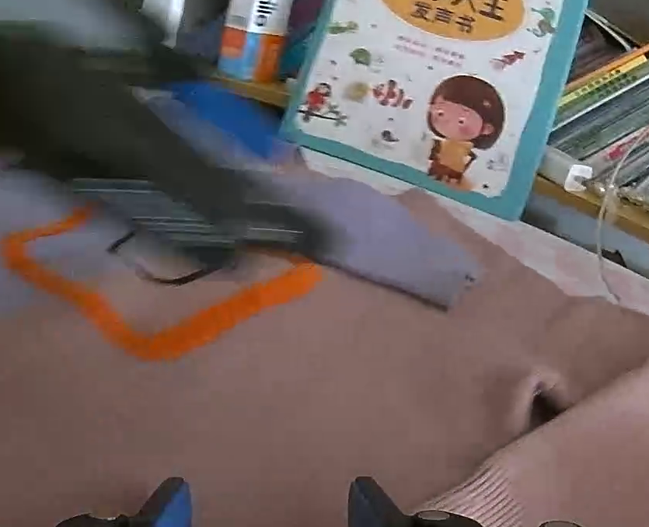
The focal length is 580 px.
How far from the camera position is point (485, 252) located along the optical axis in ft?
1.306

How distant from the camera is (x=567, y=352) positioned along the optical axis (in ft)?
0.962

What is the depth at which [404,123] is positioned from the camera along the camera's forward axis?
0.541m

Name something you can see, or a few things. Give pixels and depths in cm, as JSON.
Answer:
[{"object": "sweater", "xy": [207, 394], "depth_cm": 20.5}]

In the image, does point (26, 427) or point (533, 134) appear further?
point (533, 134)

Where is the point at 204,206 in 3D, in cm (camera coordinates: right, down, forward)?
(-3.0, -1.5, 14.5)

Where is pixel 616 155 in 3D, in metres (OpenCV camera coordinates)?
(0.310, -0.124, 0.555)

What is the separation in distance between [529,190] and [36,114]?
0.480 m

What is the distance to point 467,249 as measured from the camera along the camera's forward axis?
39.4 cm

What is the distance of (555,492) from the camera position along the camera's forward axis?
182 millimetres

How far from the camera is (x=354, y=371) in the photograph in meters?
0.239

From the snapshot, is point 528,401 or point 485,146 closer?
point 528,401

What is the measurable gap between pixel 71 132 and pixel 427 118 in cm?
45.6

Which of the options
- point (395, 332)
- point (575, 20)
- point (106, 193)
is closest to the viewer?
point (106, 193)

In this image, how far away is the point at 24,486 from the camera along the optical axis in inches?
5.67

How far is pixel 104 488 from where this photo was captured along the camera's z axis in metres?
0.154

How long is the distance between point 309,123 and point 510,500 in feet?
1.486

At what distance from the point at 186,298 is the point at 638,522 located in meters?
0.212
